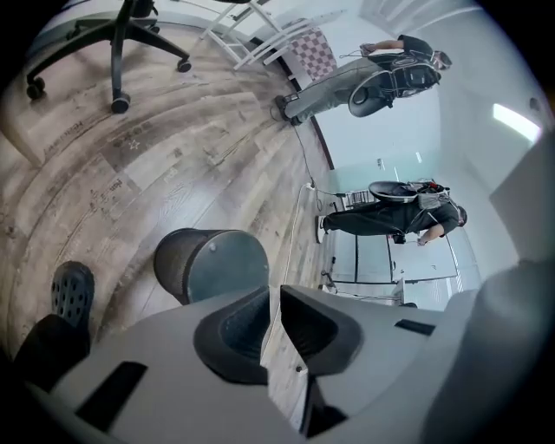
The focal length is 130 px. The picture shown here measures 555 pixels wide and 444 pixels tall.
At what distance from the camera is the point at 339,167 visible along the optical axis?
7.940ft

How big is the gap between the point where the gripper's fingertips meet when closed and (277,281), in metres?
0.724

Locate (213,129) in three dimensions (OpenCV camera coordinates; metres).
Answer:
(-0.273, -0.428, 0.488)

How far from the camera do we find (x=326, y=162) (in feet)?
7.961

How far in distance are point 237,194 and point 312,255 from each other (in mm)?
986

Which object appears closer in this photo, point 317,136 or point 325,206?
point 325,206

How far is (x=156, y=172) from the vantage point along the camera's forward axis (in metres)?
0.313

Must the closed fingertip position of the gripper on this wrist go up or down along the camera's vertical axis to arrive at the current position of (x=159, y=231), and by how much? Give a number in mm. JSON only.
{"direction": "up", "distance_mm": 29}

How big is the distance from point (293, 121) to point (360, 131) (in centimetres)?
157.8

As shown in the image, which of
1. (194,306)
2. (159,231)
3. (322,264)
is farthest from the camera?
(322,264)

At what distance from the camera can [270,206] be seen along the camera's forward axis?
0.785 metres

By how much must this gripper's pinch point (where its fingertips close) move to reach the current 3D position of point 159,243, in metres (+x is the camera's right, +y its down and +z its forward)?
(-0.350, 0.004, 0.204)

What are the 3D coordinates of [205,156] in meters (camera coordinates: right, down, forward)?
(-0.274, -0.272, 0.460)

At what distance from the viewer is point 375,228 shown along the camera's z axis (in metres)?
1.055

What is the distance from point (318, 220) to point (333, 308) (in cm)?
145.1

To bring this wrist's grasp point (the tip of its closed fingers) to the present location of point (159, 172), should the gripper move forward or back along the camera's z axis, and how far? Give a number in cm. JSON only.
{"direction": "forward", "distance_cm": 21.2}

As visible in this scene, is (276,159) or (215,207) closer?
(215,207)

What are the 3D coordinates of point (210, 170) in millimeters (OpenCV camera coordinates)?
(-257, -216, 476)

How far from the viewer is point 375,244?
1.503 metres

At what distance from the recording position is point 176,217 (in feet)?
1.201

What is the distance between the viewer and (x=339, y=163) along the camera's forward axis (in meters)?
2.460

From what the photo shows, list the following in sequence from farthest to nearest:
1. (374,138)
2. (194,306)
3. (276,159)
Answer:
(374,138), (276,159), (194,306)

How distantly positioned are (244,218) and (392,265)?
1.747 m

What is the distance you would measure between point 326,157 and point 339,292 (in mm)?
2534

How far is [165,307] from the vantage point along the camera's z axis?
292mm

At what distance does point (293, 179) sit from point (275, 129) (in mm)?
441
